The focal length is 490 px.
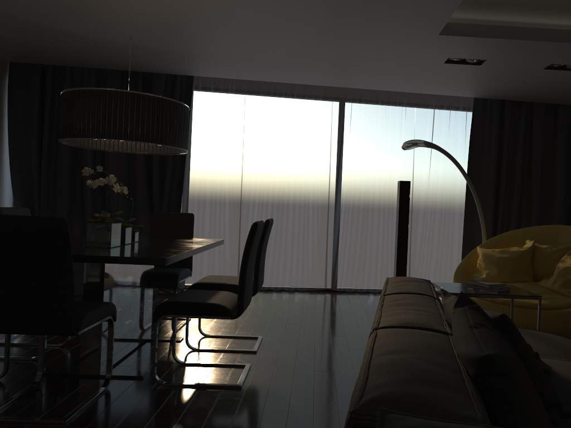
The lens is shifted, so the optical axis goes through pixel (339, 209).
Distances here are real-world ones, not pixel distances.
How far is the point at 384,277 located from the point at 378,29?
11.1 feet

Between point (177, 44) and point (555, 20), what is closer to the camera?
point (555, 20)

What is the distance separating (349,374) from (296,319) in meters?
1.55

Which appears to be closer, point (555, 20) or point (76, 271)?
point (76, 271)

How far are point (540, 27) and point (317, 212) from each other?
330 cm

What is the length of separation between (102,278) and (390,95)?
446 cm

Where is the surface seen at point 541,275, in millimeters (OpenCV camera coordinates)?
(1862, 609, 4529)

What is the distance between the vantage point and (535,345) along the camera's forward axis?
238cm

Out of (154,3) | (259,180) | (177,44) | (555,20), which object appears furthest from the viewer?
(259,180)

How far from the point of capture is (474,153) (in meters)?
6.16

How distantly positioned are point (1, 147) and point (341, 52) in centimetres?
398

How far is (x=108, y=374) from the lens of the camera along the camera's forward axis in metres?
2.77

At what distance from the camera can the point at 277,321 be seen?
14.8 feet

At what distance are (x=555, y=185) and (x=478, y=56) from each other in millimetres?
2626

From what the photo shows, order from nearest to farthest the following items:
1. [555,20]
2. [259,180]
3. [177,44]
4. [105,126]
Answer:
[105,126], [555,20], [177,44], [259,180]

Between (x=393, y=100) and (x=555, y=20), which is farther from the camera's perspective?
(x=393, y=100)

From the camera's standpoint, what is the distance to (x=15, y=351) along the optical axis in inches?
130

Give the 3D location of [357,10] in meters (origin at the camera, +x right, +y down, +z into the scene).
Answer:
(0.13, -1.44, 3.55)

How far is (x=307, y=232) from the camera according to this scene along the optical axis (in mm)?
6238

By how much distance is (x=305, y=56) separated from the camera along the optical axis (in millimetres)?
4655

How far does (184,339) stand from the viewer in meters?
3.80

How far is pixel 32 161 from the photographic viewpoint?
5.68 m

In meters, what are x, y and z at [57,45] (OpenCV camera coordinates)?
(-2.70, -1.56, 4.69)
